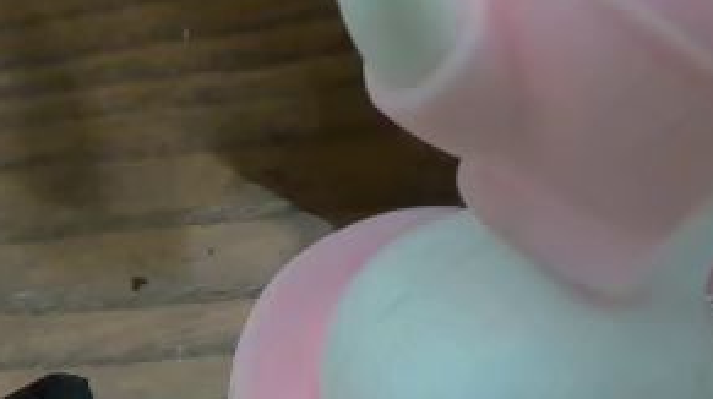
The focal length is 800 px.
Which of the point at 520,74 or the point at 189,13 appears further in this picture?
the point at 189,13

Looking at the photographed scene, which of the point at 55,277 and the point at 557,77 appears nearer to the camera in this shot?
the point at 557,77

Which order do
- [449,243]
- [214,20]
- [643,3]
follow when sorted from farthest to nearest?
1. [214,20]
2. [449,243]
3. [643,3]

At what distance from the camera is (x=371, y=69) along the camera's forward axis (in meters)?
0.068

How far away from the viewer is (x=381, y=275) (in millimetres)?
91

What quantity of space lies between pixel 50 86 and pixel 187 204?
26mm

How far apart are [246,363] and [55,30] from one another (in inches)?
2.21

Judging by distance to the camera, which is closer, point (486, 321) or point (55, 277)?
point (486, 321)

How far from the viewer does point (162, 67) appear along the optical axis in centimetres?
11.8

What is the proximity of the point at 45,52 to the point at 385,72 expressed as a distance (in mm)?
71

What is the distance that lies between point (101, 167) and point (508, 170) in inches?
2.92

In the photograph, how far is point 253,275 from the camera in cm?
12.7

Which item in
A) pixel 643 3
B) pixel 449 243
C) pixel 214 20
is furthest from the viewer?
pixel 214 20

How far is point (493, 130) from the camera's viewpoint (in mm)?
69

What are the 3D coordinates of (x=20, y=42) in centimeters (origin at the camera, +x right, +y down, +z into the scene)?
(-4.8, -2.3, 12.0)

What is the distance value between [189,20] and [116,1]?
0.011m

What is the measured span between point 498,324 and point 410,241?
0.018 m

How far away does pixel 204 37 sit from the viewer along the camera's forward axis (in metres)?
0.116

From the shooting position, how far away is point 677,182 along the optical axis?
66mm

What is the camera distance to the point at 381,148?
0.385 feet

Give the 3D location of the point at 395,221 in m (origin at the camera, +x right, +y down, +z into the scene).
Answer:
(0.006, 0.003, 0.110)

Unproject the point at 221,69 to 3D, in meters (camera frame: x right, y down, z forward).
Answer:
(-0.019, -0.019, 0.117)

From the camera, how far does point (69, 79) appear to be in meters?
0.121
